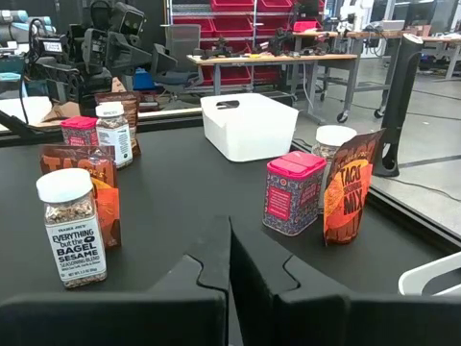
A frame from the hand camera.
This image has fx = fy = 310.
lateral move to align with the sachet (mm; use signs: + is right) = 155
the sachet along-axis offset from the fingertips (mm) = 213
